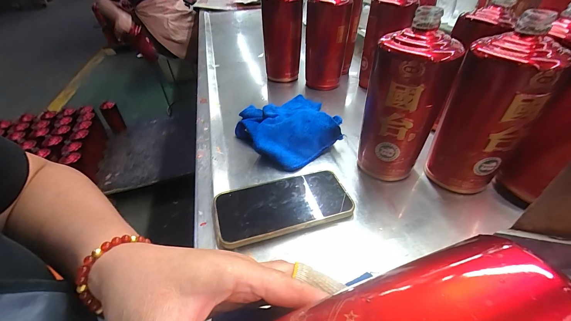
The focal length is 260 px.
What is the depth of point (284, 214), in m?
0.31
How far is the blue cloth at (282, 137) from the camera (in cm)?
43.4
